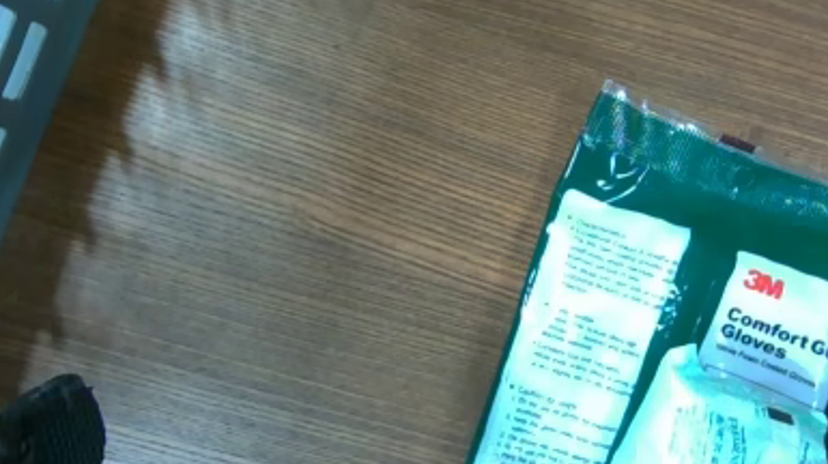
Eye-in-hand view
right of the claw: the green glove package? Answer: Yes.
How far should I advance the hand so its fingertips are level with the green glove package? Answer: Around 15.8 cm.
